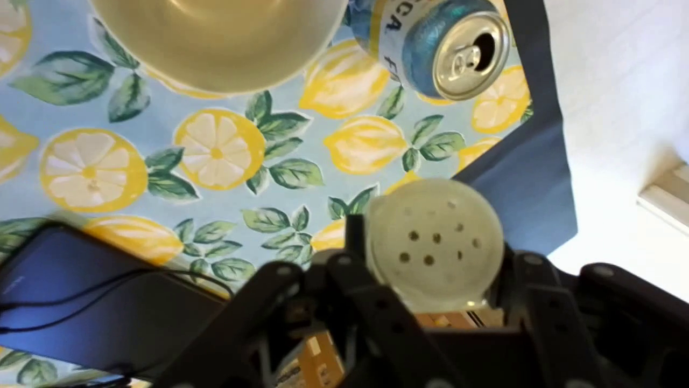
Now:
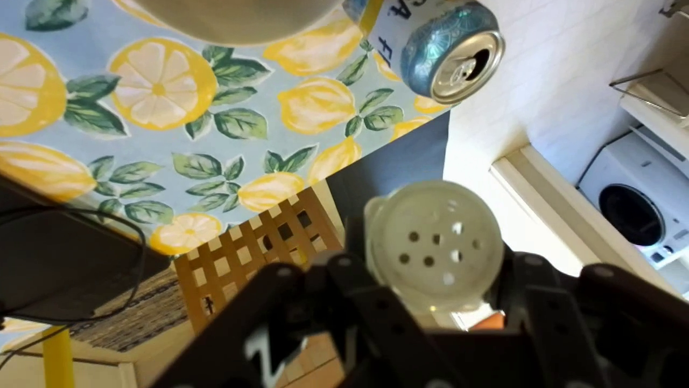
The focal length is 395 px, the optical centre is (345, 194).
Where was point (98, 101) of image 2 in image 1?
[171, 171]
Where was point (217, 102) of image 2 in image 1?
[268, 156]
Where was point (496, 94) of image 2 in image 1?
[619, 115]
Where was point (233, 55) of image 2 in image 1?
[272, 111]
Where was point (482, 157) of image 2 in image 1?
[623, 189]
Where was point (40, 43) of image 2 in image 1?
[121, 131]
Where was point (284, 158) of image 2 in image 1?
[347, 202]
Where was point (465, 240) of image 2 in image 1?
moved
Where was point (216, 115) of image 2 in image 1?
[271, 169]
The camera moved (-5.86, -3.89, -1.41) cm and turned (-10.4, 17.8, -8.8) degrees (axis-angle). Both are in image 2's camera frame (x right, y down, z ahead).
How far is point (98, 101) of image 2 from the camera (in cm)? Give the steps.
In image 1: (171, 171)
Lens distortion: small
Without the rotation = (171, 171) rotated by (10.4, -17.8, 8.8) degrees = (-3, 38)
Parallax in x = -3 - 98 = -101 px
Pixels from centre = -3 - 345 = -348 px
Depth = (focal length × move right - pixels from centre × move ahead) / parallax = (395 × (-5.86) - (-348) × (-1.41)) / (-101) = (-2314.7 - 490.68) / (-101) = -2805.38 / (-101) = 27.8 cm
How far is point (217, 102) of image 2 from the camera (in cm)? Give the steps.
In image 1: (268, 156)
Lens distortion: small
Without the rotation = (268, 156) rotated by (10.4, -17.8, 8.8) degrees = (136, 48)
Parallax in x = 136 - 217 = -81 px
Pixels from centre = 136 - 345 = -209 px
Depth = (focal length × move right - pixels from centre × move ahead) / parallax = (395 × (-5.86) - (-209) × (-1.41)) / (-81) = (-2314.7 - 294.69) / (-81) = -2609.39 / (-81) = 32.2 cm
